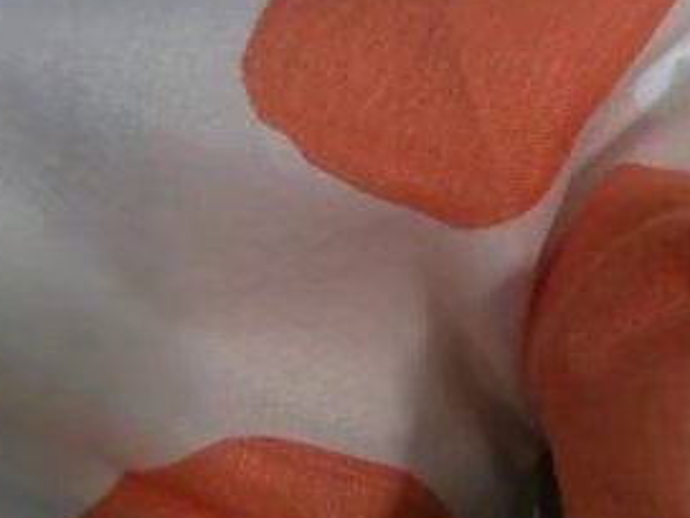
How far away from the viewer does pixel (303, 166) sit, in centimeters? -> 8.0 cm
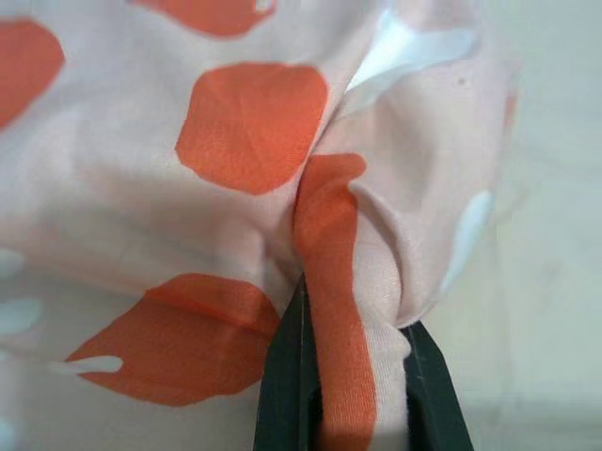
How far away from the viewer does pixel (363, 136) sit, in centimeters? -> 9.8 cm
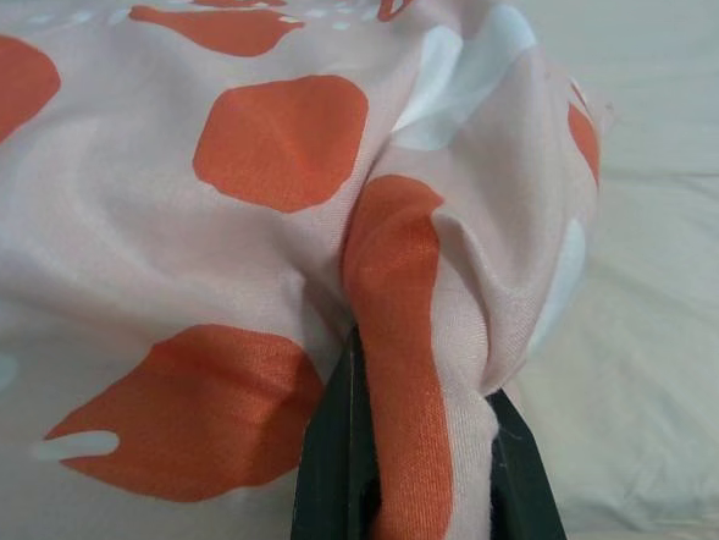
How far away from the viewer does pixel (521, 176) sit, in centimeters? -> 8.8 cm
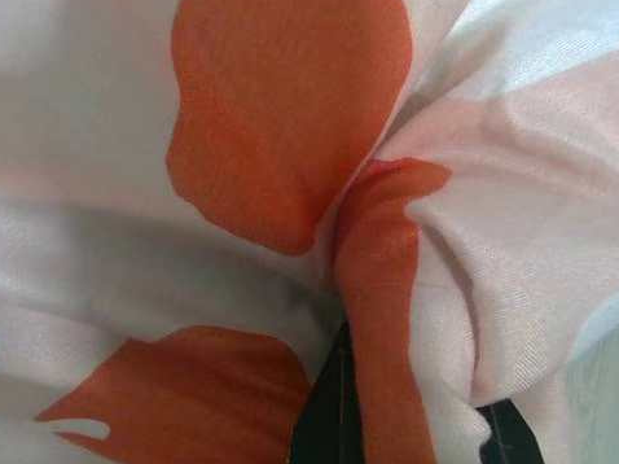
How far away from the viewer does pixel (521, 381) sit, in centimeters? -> 6.4 cm
